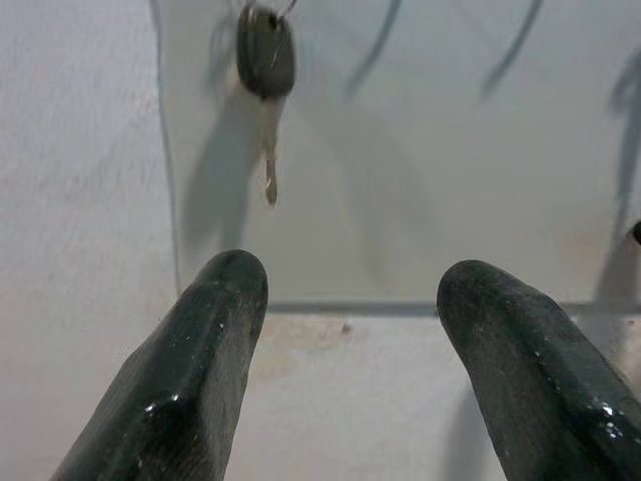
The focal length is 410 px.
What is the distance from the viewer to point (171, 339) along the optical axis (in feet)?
0.21

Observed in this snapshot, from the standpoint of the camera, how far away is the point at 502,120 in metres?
0.19

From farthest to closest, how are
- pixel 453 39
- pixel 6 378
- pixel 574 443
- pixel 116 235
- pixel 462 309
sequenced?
pixel 6 378 → pixel 116 235 → pixel 453 39 → pixel 462 309 → pixel 574 443

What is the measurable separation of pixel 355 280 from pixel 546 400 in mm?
153

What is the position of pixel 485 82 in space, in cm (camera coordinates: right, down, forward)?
(7.3, -7.1, 18.5)

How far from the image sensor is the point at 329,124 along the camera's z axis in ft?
0.61

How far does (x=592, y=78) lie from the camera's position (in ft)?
0.61

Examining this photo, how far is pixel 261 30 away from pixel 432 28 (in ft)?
0.24

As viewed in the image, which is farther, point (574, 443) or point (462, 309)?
point (462, 309)

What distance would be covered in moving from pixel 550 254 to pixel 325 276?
0.12 m

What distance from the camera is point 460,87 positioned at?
7.28 inches

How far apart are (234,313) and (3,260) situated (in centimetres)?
18.8

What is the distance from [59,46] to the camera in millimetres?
171

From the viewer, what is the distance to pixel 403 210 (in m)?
0.20

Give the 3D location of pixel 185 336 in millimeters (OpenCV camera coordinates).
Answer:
(-22, 16, 66)

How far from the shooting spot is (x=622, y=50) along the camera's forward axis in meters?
0.18

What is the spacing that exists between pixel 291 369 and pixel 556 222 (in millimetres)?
161

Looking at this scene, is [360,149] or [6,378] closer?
[360,149]

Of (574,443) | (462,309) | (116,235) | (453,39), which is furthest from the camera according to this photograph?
(116,235)

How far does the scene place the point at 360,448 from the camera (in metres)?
0.25

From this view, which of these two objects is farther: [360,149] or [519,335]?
[360,149]

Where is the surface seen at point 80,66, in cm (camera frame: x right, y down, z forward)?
(-10.4, -7.3, 17.4)

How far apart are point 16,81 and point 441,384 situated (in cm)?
26.2
